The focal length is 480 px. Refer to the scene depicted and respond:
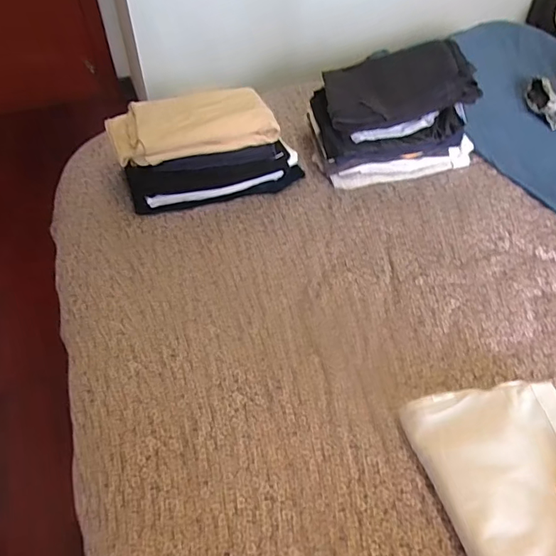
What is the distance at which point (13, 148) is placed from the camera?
2249 millimetres

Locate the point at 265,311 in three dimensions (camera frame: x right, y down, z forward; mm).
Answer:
(-18, 48, 692)

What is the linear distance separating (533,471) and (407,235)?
40.2 centimetres

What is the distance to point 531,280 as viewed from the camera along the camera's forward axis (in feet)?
2.372

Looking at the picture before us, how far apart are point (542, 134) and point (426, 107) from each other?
29.5 centimetres

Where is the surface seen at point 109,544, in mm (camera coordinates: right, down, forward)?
(-180, 285, 513)

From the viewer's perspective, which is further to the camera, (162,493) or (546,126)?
(546,126)

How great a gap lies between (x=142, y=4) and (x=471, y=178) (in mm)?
1114

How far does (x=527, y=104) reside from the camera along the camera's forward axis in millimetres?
990

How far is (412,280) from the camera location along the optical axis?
72.2 centimetres

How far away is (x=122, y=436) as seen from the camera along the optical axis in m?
0.569

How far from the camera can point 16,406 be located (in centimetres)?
111.5

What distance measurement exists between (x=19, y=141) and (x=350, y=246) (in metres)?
2.074

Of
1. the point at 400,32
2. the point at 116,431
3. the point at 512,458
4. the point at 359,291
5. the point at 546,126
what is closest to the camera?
the point at 512,458

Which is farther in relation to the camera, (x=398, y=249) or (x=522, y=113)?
(x=522, y=113)

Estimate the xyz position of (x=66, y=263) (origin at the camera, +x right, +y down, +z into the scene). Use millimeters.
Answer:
(-352, -24, 799)

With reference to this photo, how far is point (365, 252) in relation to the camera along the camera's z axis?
770 millimetres

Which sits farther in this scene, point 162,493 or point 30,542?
point 30,542

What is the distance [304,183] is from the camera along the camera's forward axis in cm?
90.9

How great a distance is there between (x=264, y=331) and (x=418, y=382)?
213 millimetres

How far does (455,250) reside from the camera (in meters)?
0.765

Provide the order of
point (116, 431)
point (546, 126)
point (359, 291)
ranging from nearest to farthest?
point (116, 431) < point (359, 291) < point (546, 126)

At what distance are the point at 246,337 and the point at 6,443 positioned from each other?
0.761m
